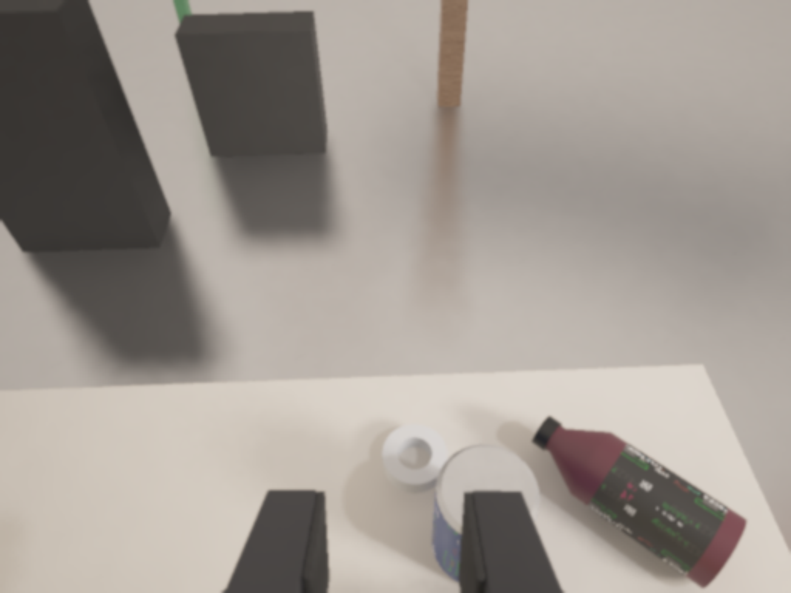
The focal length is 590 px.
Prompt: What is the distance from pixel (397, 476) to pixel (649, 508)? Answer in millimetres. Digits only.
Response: 206

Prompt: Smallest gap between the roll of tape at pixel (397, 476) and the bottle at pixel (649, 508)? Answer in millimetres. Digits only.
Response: 77

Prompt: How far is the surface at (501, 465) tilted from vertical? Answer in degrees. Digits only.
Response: 90

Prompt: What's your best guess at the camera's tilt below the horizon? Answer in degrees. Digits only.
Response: 48

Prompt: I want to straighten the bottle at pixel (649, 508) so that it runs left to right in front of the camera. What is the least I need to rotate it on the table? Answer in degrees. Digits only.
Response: 41

